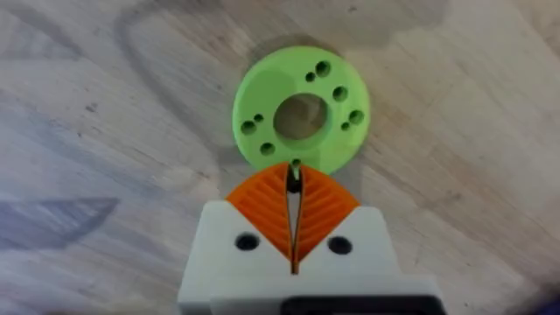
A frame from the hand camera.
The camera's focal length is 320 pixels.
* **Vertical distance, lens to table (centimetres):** 20.5
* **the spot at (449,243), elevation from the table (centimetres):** 0.0
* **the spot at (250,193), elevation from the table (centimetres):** 8.9
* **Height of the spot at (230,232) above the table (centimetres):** 11.3
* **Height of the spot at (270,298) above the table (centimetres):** 14.7
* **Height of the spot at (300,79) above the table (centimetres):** 2.0
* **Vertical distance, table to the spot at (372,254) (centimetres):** 12.9
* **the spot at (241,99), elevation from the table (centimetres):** 1.9
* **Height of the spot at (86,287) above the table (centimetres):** 0.0
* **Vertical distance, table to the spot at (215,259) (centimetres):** 12.5
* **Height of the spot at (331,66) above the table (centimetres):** 1.9
